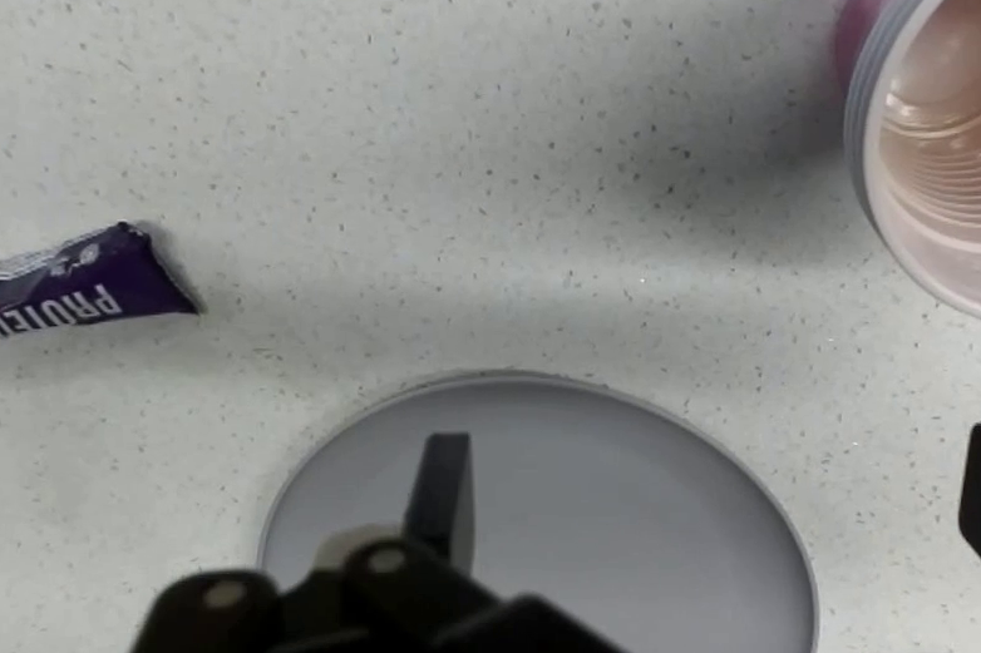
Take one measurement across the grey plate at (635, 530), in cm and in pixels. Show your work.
Actual size ~ 23.3 cm
Opposite edges: (308, 457), (808, 569)
Size in pixels = sqrt((808 - 308)**2 + (569 - 457)**2) = 512 px
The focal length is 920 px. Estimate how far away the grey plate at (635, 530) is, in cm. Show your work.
Depth = focal length * actual size / size in pixels = 920 * 23.3 / 512 = 41.9 cm
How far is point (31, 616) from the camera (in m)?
0.493
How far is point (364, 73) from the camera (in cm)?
34.3
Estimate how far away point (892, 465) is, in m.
0.391
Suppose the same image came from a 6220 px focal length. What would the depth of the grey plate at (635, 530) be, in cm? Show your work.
Depth = focal length * actual size / size in pixels = 6220 * 23.3 / 512 = 283.1 cm
